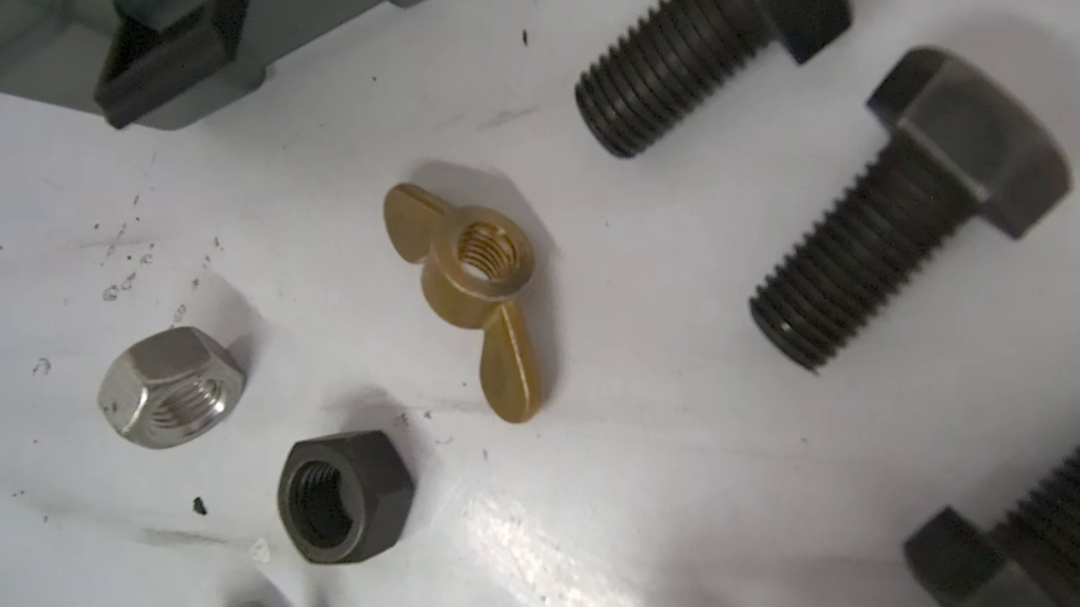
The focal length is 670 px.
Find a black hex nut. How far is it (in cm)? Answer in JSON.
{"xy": [363, 508], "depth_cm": 12.8}
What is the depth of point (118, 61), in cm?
10.6
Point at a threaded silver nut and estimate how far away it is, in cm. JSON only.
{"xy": [171, 383], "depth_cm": 13.7}
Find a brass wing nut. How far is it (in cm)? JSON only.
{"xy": [469, 242], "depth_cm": 12.0}
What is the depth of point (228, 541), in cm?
16.1
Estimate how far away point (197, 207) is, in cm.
15.9
